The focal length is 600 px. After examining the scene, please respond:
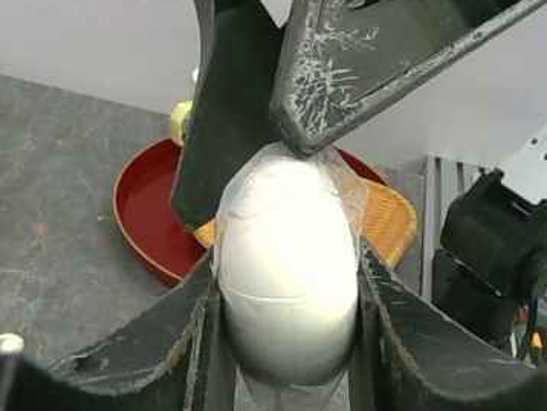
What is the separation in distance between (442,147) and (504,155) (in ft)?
0.269

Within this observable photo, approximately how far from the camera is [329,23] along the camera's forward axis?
0.431 ft

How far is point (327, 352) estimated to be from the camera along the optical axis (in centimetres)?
10.6

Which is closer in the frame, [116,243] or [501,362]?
[501,362]

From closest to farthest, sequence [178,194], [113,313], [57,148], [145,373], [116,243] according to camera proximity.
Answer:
[145,373], [178,194], [113,313], [116,243], [57,148]

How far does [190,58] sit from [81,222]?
0.297 m

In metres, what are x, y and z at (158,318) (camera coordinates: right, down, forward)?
(-0.018, 0.018, 0.096)

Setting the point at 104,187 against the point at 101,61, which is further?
the point at 101,61

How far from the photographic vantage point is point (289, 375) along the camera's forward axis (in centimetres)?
10.6

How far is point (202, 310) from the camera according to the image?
0.329 feet

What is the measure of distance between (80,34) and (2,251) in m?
0.378

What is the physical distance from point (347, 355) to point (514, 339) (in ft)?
1.576

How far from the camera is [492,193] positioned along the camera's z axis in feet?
1.514

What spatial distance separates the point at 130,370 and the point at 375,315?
1.62 inches

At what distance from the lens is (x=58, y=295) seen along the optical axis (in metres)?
0.518

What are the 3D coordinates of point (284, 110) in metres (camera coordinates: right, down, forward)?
(0.002, -0.020, 0.123)

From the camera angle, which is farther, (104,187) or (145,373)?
(104,187)

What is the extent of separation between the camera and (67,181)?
2.133ft

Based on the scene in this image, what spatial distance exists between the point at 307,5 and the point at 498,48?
644 mm

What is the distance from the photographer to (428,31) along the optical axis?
0.143 meters

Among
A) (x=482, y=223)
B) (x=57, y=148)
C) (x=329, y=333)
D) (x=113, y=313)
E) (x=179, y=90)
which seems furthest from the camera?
(x=179, y=90)

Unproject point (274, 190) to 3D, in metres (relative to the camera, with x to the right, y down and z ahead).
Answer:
(0.000, -0.003, 0.114)

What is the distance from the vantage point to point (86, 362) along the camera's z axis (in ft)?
0.254
